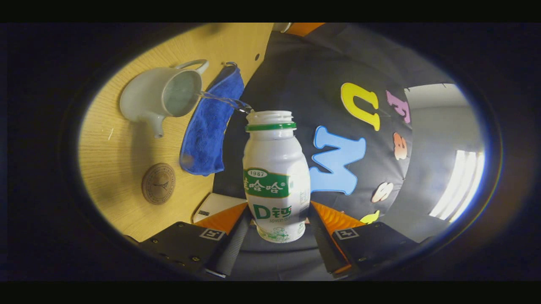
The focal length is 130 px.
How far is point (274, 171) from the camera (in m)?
0.09
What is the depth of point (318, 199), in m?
0.59
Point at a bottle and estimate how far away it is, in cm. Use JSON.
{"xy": [277, 173], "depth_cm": 9.3}
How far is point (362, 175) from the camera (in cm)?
56.9
